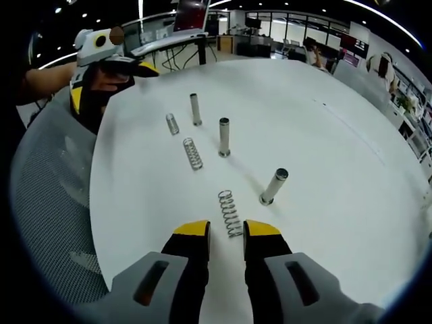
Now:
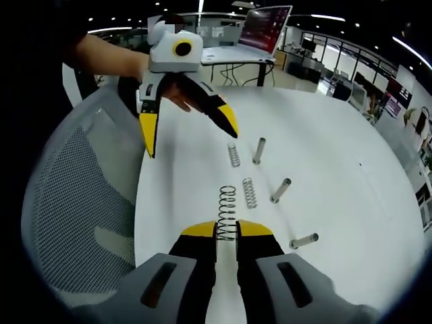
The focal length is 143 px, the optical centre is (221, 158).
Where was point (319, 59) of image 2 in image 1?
[267, 34]
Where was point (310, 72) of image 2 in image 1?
[259, 48]
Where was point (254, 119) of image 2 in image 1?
[193, 90]
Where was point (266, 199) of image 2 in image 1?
[214, 155]
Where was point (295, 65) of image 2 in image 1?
[243, 44]
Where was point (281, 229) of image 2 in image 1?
[242, 183]
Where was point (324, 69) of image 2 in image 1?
[273, 43]
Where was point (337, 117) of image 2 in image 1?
[289, 72]
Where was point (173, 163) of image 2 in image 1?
[115, 151]
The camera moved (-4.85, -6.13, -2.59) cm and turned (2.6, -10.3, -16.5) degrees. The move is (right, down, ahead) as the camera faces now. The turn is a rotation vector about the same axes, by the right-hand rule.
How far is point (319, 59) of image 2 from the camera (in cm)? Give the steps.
Same point in image 1: (267, 34)
Lens distortion: too large to triangulate
Estimated depth ≈ 348.5 cm
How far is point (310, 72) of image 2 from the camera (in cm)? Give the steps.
Same point in image 1: (259, 48)
Lens distortion: too large to triangulate
Estimated depth ≈ 353.7 cm
